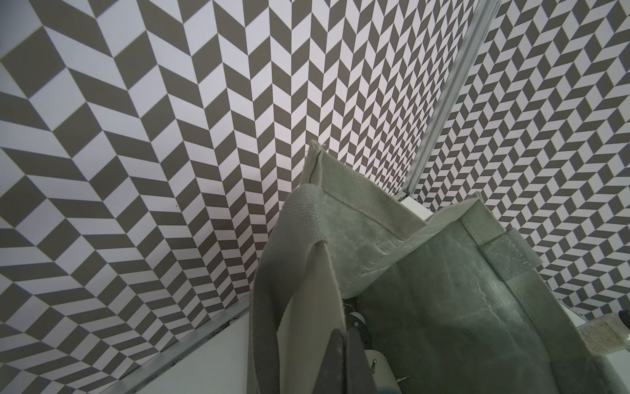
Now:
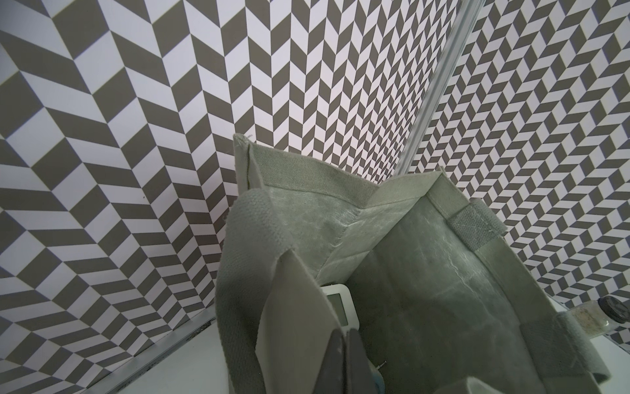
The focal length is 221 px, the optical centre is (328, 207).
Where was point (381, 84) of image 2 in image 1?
[393, 96]
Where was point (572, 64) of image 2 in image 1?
[587, 73]
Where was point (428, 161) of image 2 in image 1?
[440, 168]
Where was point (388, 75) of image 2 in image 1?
[400, 87]
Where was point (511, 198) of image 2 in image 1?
[525, 206]
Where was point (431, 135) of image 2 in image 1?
[443, 143]
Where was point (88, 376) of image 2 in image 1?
[121, 368]
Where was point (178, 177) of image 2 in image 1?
[205, 187]
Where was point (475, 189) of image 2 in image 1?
[489, 197]
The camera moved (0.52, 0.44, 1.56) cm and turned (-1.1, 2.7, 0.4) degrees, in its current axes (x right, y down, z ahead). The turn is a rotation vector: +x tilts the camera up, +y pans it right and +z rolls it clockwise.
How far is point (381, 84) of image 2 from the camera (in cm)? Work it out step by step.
Same point in image 1: (393, 96)
Lens distortion: small, but non-square pixels can throw off triangulation
Depth by eye ≈ 41.1 cm
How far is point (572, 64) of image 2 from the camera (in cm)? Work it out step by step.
Same point in image 1: (587, 73)
Lens distortion: small, but non-square pixels can throw off triangulation
Depth by eye ≈ 40.7 cm
